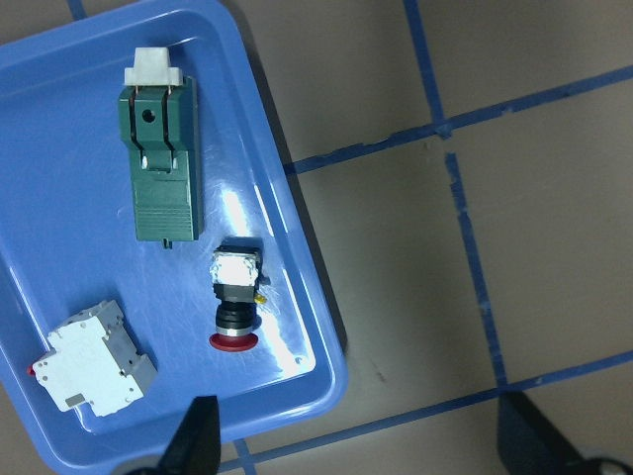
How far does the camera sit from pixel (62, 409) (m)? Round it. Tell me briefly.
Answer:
Around 0.36 meters.
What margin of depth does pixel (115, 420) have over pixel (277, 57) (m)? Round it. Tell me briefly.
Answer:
Looks like 0.05 meters.
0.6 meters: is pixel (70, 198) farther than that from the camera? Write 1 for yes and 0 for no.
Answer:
0
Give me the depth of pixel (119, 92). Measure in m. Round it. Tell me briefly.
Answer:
0.34 meters from the camera.
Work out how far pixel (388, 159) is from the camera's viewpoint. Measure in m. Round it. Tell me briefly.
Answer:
Around 0.36 meters.
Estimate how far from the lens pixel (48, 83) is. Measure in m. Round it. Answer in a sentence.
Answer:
It's roughly 0.34 meters from the lens.
